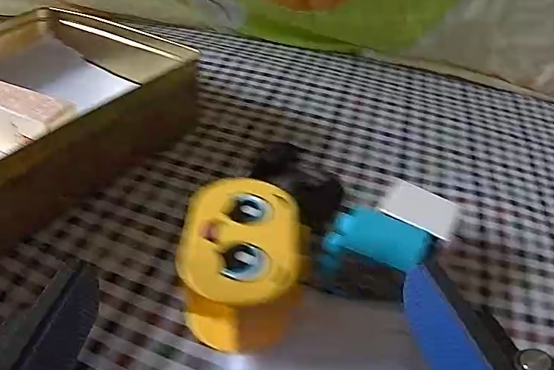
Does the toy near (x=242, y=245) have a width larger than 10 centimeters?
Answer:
No.
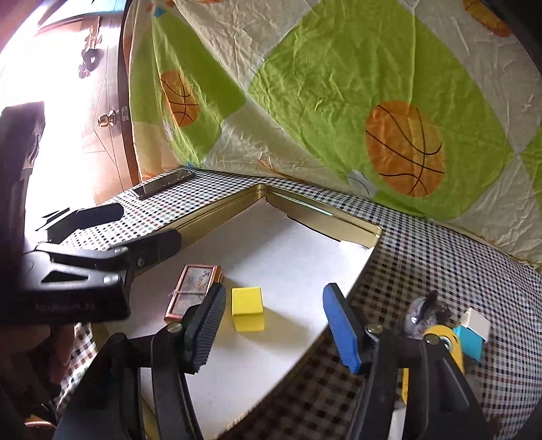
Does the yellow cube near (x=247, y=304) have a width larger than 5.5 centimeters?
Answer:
No.
